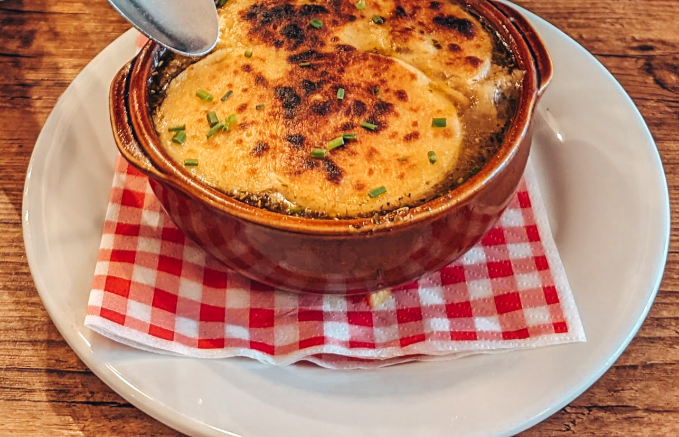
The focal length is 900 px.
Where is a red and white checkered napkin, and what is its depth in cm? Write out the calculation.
Location: (326, 327)
Edge pixels: (92, 287), (574, 304)
Span in the image = sqrt((574 - 92)^2 + (304 - 287)^2) = 482 px
Real span: about 17.1 cm
Distance = focal length * real span / span in the image = 900 * 17.1 / 482 = 31.9 cm
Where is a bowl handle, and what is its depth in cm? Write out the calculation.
Location: (126, 126)
Edge pixels: (115, 74), (144, 173)
Span in the image = sqrt((144 - 115)^2 + (173 - 74)^2) = 103 px
Real span: about 3.4 cm
Distance = focal length * real span / span in the image = 900 * 3.4 / 103 = 29.7 cm
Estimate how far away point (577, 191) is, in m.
0.34
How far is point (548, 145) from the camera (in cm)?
36.6
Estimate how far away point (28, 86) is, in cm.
41.3
